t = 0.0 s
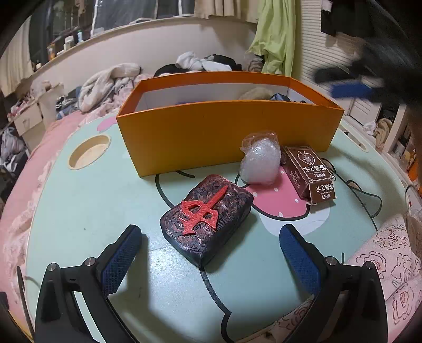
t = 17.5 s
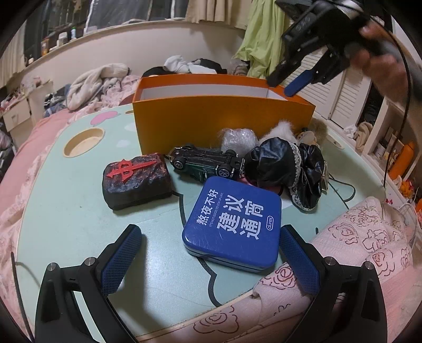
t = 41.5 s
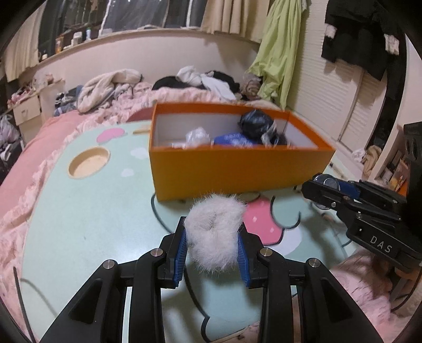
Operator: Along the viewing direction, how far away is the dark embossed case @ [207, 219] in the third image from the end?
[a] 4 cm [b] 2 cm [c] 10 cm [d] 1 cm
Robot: [c] 10 cm
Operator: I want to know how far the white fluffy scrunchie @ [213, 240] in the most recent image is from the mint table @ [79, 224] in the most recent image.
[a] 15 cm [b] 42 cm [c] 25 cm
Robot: [a] 15 cm
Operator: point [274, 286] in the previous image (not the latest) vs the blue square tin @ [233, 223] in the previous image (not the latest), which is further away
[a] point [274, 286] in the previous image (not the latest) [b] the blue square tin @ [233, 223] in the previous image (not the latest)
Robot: [b] the blue square tin @ [233, 223] in the previous image (not the latest)
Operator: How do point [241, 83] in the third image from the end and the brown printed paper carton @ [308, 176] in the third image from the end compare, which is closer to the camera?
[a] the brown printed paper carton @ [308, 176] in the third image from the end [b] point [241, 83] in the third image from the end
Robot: [a] the brown printed paper carton @ [308, 176] in the third image from the end
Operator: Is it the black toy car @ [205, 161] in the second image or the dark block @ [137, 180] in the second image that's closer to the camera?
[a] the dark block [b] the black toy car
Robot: [a] the dark block
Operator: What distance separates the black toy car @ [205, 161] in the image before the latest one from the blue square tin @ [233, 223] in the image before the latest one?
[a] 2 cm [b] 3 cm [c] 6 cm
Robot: [c] 6 cm
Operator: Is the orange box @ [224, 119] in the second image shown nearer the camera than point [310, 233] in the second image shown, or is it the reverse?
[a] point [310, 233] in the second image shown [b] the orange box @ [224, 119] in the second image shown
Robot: [a] point [310, 233] in the second image shown
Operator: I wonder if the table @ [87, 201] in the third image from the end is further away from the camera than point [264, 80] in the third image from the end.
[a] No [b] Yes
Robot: [a] No
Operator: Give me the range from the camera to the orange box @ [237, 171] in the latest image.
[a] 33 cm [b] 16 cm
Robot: [b] 16 cm
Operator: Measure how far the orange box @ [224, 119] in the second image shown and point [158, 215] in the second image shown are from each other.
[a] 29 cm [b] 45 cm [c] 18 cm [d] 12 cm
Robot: [d] 12 cm
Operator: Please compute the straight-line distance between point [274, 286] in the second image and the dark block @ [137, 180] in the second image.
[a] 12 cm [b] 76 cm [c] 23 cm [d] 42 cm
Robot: [a] 12 cm
